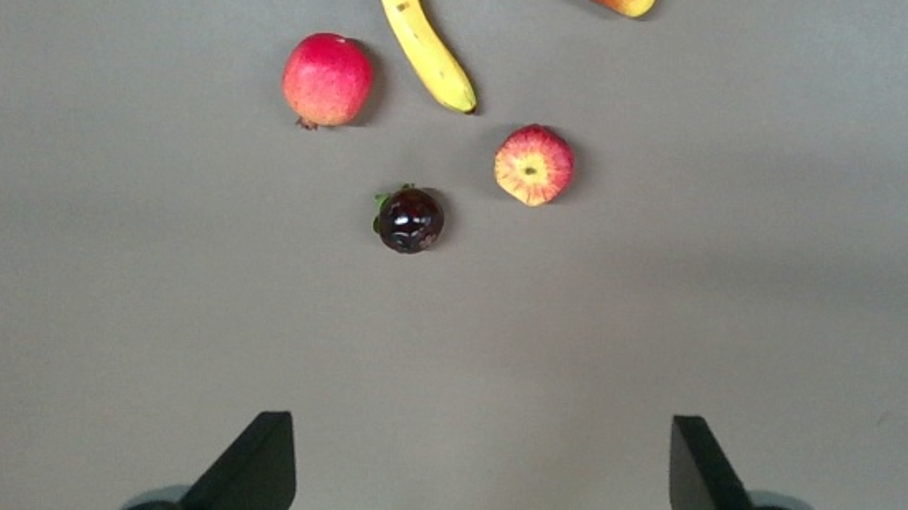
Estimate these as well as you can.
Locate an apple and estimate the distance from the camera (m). (534,164), 0.536 metres
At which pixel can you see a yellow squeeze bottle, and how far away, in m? I'd need a view that shows the yellow squeeze bottle, and this one doesn't.
